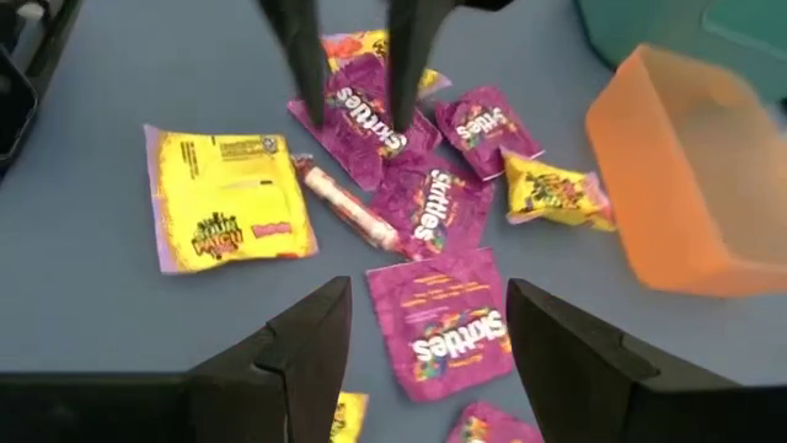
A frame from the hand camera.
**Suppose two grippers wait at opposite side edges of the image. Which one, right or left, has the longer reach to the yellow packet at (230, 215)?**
right

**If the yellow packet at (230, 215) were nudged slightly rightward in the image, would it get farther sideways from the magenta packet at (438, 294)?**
no

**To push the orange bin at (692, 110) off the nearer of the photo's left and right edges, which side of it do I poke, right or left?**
left

